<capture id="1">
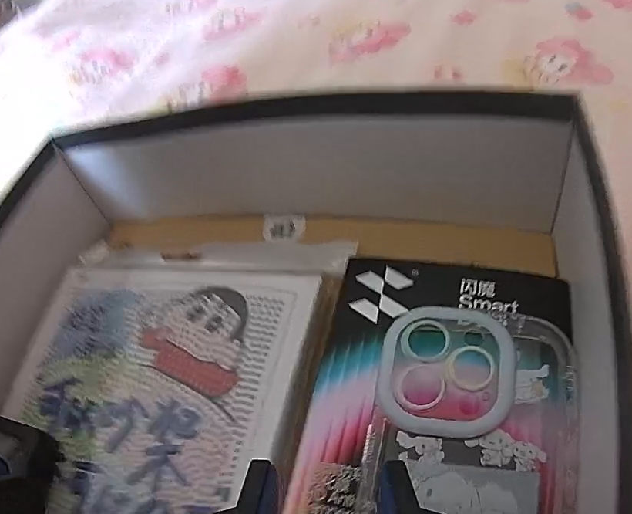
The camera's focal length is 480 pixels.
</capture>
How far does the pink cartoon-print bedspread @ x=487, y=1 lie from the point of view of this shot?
426 mm

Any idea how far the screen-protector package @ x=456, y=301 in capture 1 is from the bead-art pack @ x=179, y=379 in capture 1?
125 mm

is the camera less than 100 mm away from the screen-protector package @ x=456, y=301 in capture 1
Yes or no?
no

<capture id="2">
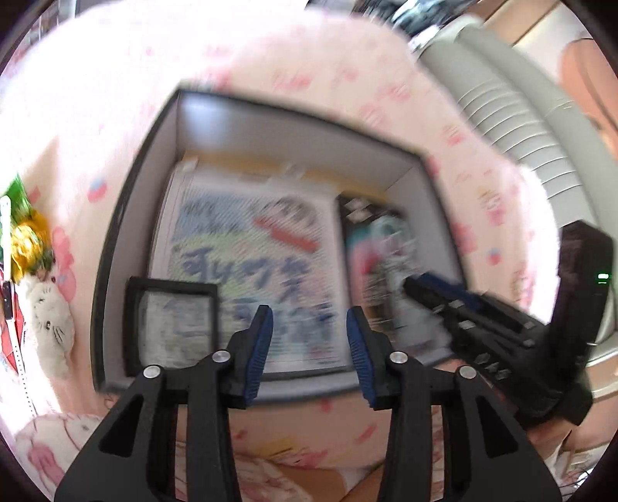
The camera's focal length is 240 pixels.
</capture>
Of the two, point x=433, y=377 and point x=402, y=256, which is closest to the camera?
point x=433, y=377

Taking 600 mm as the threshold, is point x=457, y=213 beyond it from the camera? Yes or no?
no

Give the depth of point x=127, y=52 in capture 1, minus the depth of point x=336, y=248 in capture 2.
275 mm

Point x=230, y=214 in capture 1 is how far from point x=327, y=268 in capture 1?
87 mm

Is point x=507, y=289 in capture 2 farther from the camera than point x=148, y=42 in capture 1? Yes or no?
no

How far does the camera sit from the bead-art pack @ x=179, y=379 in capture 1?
199 mm

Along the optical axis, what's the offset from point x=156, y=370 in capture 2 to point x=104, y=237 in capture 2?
114 mm

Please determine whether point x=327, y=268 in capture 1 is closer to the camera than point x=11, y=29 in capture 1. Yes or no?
yes

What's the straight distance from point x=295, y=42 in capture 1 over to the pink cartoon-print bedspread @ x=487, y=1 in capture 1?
204 mm

